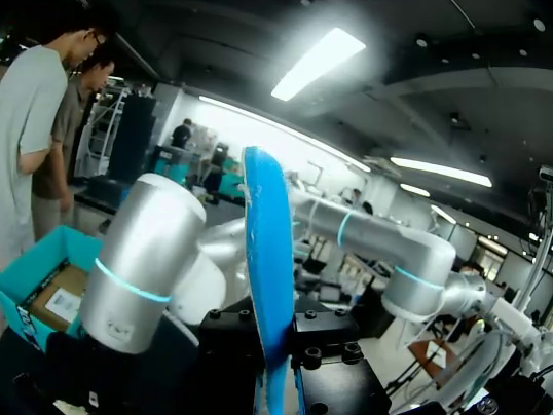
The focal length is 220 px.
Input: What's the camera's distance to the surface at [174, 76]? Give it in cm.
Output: Depth: 418 cm.
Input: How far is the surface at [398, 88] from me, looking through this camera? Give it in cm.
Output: 205 cm.
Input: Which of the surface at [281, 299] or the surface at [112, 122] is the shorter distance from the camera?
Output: The closer one is the surface at [281, 299].
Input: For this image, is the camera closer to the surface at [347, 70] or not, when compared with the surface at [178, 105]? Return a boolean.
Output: true
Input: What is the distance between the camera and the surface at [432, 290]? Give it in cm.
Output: Depth: 32 cm.
